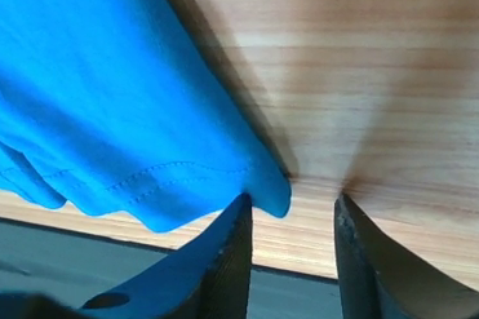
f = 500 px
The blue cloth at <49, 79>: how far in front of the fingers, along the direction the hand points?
About 0.5 in, forward only.

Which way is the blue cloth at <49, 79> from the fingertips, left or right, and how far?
I'd say 2.5 in to the left.

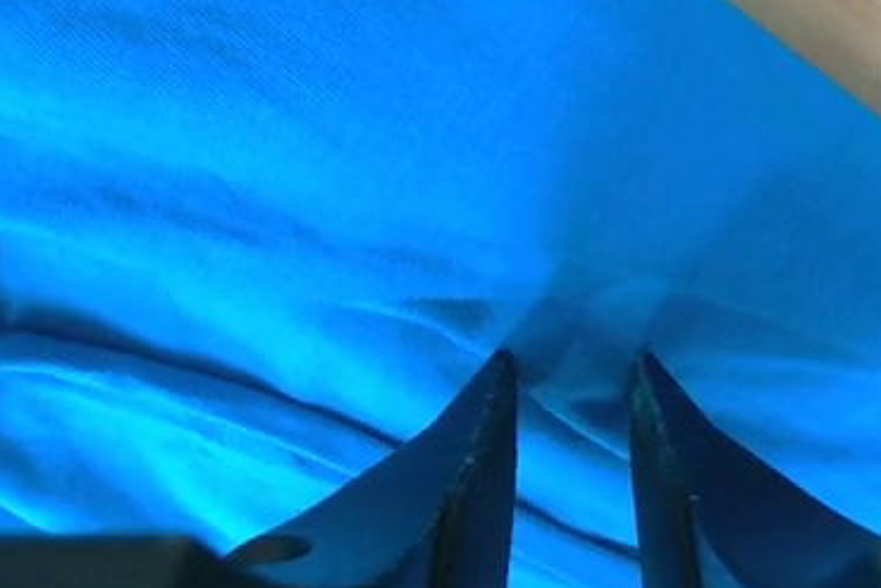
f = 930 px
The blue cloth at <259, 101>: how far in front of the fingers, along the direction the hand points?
About 0.3 in, forward only.

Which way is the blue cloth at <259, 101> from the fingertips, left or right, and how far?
I'd say 1.5 in to the left.

